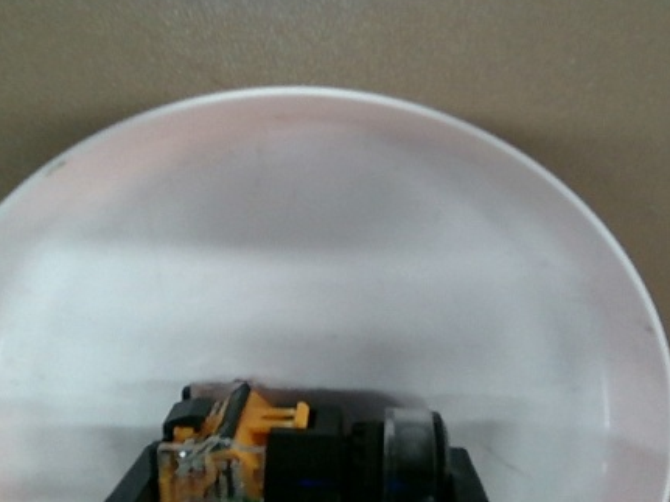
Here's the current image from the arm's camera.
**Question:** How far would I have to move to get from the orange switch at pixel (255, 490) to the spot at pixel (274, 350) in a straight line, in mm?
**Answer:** Around 37 millimeters, point to point.

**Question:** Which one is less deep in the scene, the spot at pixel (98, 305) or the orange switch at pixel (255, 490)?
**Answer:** The orange switch at pixel (255, 490) is in front.

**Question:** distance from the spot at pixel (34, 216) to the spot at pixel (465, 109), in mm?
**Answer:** Around 104 millimeters.

